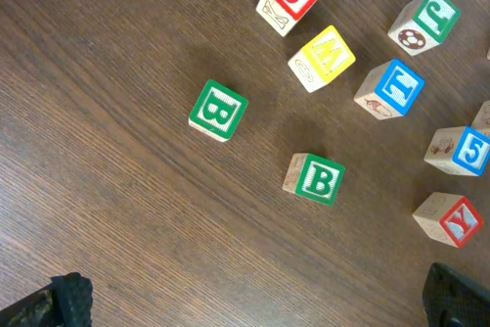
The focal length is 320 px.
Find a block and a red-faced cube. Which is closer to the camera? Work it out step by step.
Block: pixel (324, 58), depth: about 21.6 cm
Red-faced cube: pixel (448, 218), depth: about 24.1 cm
Depths: 21.6 < 24.1
Closer to the camera: block
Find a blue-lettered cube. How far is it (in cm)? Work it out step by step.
Position in the image: (391, 87)
Edge pixels: (367, 75), (412, 105)
Size in the image = sqrt((412 - 367)^2 + (105 - 75)^2) = 54 px
Physical size: about 4.0 cm
Distance = focal length * physical size / size in the image = 320 * 4.0 / 54 = 23.7 cm
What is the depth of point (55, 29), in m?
0.21
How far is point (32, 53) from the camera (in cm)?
21.1
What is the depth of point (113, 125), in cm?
22.3
